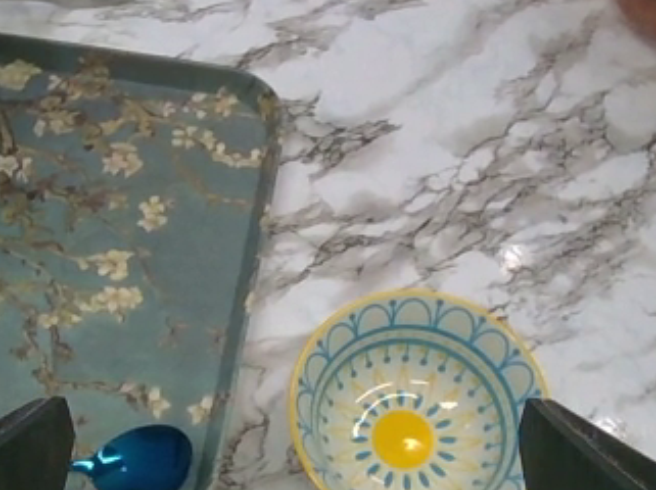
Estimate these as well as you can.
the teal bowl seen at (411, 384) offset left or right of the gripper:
Right 5.0 centimeters
